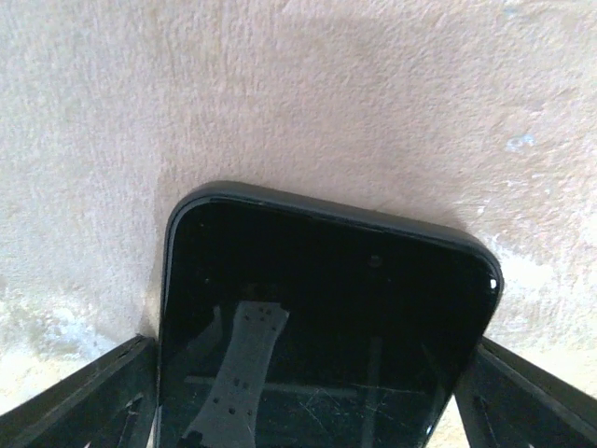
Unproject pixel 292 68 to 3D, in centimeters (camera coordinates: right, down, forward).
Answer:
(-0.1, -3.0, 6.9)

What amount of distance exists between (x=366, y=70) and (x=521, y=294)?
0.213ft

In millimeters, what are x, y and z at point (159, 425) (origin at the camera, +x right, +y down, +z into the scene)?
(-38, 54, 98)

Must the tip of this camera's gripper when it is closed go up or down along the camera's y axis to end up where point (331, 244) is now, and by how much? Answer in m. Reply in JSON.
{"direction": "up", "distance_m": 0.030}

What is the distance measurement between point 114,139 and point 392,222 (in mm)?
61

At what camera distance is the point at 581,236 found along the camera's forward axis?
0.082 meters

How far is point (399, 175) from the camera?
7.7cm

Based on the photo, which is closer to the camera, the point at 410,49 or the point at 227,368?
the point at 410,49

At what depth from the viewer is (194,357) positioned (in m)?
0.091

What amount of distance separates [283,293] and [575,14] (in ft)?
0.254

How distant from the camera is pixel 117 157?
0.077 meters

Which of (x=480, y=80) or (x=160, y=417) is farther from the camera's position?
(x=160, y=417)

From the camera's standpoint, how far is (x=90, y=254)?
8.6 cm

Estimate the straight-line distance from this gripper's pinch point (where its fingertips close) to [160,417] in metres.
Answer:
0.043

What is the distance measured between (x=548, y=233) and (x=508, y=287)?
15 mm

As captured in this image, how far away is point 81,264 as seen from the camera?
87mm

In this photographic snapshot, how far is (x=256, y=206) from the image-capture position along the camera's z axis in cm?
7.4

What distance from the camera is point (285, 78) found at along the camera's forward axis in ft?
0.230

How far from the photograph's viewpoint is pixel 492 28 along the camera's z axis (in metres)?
0.066

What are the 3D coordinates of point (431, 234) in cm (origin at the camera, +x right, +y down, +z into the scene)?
(2.8, 0.2, 7.7)

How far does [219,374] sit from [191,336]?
0.013m

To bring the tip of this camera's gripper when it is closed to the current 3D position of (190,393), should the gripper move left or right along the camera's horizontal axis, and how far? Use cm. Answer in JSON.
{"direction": "left", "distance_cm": 3.0}

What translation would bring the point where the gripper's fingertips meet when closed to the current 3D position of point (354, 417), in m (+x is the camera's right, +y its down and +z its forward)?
(0.013, 0.017, 0.001)

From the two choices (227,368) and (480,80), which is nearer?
(480,80)

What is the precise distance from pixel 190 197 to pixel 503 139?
65 millimetres
